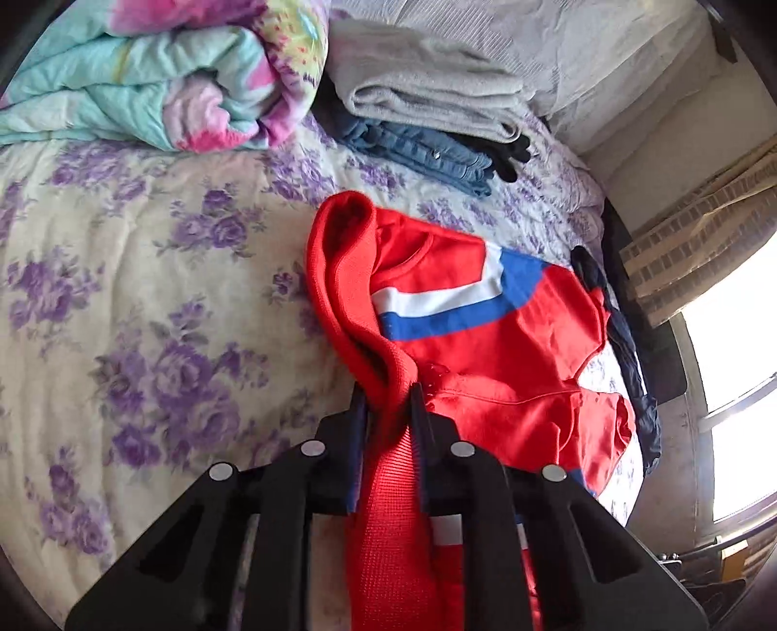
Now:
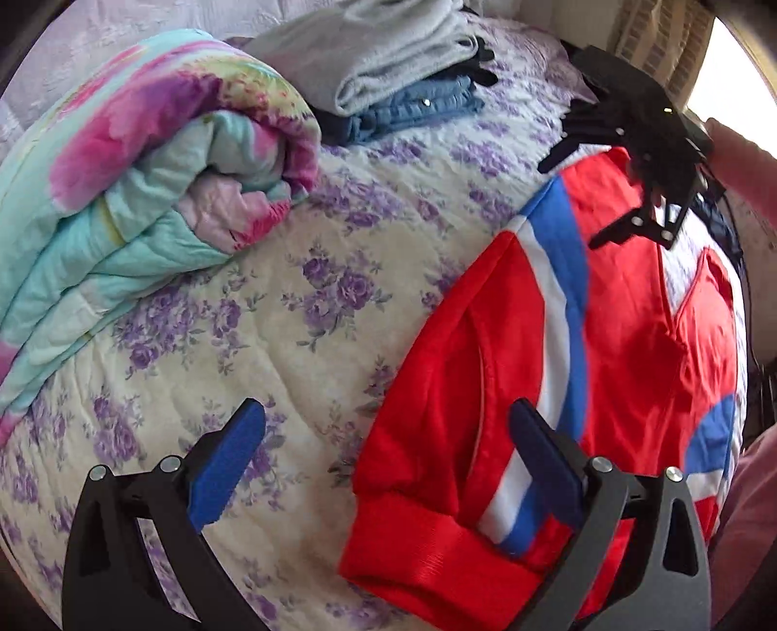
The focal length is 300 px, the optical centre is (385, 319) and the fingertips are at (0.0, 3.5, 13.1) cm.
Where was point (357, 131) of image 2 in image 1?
[356, 136]
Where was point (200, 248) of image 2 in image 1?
[156, 125]
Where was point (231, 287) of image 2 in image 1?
[152, 172]
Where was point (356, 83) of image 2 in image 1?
[382, 94]
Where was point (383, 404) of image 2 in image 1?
[179, 339]
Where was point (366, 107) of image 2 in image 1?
[378, 120]
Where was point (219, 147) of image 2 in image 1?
[227, 59]
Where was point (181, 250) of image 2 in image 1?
[144, 116]
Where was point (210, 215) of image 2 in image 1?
[181, 104]
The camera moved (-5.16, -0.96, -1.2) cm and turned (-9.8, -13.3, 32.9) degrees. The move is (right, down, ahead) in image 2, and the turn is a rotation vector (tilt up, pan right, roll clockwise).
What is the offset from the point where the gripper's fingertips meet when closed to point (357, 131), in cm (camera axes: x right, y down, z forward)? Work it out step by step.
In image 1: (356, 136)
Lens distortion: too large to triangulate
Estimated depth ≈ 24.1 cm
Right of the camera ≈ -2.7 cm
Down from the camera ≈ -17.7 cm
Offset = (right, down, depth) - fingertips = (-2.7, -17.7, 24.1) - (0.0, 3.5, 13.1) = (-2.7, -21.2, 11.0) cm
Between the fingers? no
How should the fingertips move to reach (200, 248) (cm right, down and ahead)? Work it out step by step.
In image 1: (156, 125)
Lens distortion: too large to triangulate
Estimated depth ≈ 14.1 cm
Right of the camera ≈ -10.4 cm
Down from the camera ≈ -4.0 cm
Offset = (right, down, depth) - fingertips = (-10.4, -4.0, 14.1) - (0.0, 3.5, 13.1) = (-10.4, -7.5, 1.0) cm
Between the fingers? no
